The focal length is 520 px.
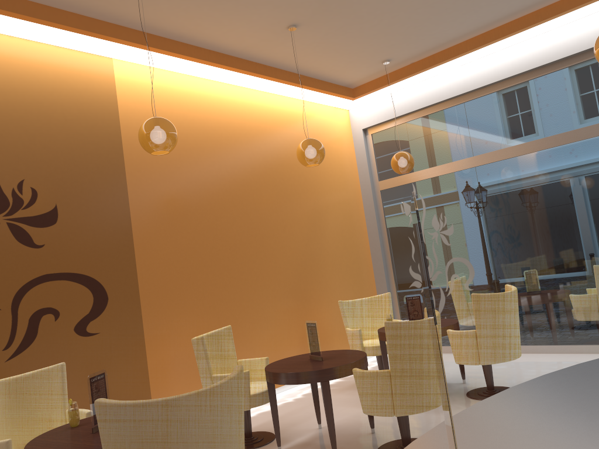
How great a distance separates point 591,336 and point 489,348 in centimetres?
216

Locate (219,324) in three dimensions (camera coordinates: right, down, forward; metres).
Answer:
(-0.89, 1.11, 5.75)

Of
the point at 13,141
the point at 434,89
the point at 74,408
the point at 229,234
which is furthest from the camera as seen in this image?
the point at 434,89

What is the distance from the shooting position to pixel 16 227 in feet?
14.4

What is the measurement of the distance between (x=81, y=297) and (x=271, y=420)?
7.25 ft

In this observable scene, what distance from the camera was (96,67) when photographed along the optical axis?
204 inches

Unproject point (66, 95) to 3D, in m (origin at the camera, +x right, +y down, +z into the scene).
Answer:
(-2.20, -1.22, 4.90)

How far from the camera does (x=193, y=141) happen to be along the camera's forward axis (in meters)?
5.92

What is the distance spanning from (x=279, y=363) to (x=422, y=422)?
1.33m

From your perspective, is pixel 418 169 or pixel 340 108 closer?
pixel 418 169

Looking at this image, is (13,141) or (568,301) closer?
(13,141)

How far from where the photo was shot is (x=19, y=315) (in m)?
4.29

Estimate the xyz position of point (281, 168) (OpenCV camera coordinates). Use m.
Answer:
(-0.24, -0.74, 6.92)

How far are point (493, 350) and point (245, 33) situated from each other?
4014 mm

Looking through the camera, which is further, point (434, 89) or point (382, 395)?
point (434, 89)

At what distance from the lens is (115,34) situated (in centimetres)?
489

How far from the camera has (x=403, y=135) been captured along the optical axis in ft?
25.4

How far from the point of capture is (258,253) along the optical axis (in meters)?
6.36

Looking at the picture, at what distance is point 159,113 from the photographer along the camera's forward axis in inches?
222

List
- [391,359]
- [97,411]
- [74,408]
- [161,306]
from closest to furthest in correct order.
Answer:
[97,411] → [74,408] → [391,359] → [161,306]

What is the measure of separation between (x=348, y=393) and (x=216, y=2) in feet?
14.2

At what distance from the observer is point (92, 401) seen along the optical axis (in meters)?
3.09

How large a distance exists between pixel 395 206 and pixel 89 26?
4.86 m
